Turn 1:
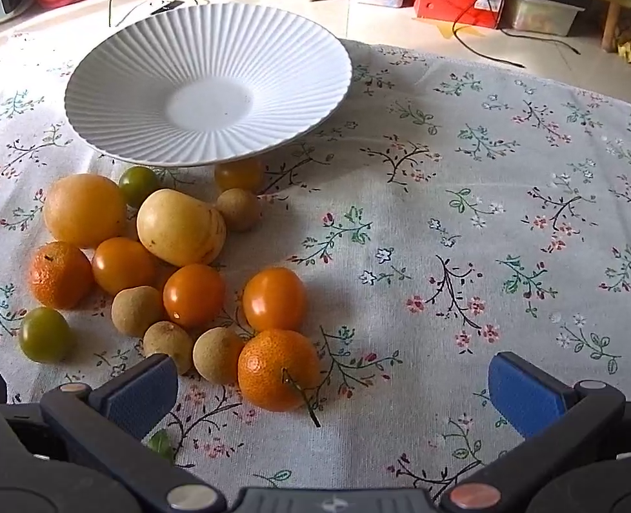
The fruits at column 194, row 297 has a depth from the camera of 223 millimeters.
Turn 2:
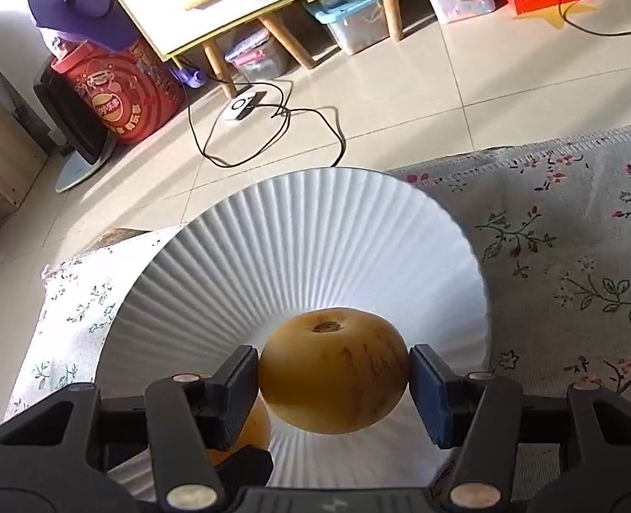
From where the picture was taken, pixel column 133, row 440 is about 88 millimeters away.
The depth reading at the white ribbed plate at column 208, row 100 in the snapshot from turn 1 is 339 millimeters.
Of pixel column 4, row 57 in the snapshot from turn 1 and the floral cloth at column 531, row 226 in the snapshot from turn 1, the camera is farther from pixel column 4, row 57 in the snapshot from turn 1.
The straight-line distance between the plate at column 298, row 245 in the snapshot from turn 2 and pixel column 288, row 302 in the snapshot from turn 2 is 31 millimeters.
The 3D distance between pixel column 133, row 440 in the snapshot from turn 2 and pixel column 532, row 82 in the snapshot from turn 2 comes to 841 millimeters.
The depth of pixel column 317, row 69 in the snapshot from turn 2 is 1060 millimeters.
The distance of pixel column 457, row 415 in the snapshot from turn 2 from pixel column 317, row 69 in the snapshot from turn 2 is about 1075 millimeters.
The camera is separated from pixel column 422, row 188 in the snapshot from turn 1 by 299 millimeters.
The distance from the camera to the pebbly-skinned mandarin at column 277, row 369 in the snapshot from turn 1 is 195 millimeters.
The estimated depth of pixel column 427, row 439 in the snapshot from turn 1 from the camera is 204 millimeters.
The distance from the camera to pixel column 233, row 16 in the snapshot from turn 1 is 363 millimeters.
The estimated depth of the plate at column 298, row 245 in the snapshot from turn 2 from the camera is 257 millimeters.
